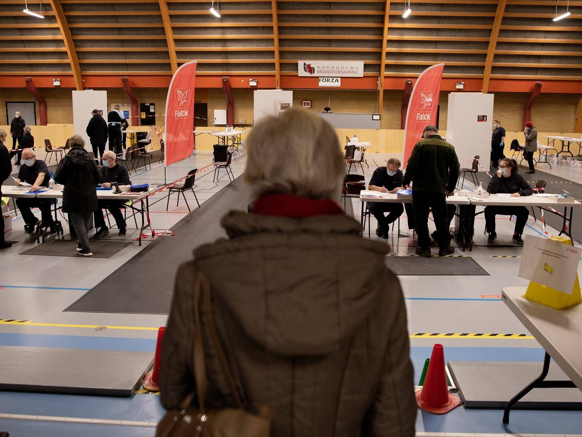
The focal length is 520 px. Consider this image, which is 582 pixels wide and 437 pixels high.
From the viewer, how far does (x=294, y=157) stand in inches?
43.3

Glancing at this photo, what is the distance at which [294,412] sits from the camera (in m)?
1.13

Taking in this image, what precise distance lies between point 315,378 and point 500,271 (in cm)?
545

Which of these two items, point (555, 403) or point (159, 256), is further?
point (159, 256)

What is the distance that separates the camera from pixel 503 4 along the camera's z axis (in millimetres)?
16859

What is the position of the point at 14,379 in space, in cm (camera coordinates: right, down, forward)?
(-176, 102, 328)

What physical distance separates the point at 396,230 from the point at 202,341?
7.13 metres

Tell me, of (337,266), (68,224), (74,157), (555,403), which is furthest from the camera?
(68,224)

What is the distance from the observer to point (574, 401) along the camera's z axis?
3.10m

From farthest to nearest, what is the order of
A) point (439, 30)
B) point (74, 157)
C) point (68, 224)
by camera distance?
point (439, 30) → point (68, 224) → point (74, 157)

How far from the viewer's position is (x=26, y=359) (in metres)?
3.58

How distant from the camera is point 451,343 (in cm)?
416

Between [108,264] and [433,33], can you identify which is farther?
[433,33]

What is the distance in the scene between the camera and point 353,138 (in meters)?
16.1

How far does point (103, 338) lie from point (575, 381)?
11.6 ft

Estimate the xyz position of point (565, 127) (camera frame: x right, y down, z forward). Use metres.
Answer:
(10.59, -3.50, 19.88)

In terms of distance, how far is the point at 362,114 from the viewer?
1859 cm

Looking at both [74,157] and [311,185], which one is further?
[74,157]

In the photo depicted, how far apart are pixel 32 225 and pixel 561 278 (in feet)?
23.9

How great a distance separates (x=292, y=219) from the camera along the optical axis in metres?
1.07

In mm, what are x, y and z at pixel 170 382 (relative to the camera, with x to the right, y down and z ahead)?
(-282, 383, 1203)

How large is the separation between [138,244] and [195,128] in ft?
45.6

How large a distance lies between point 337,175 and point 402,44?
18.4 m
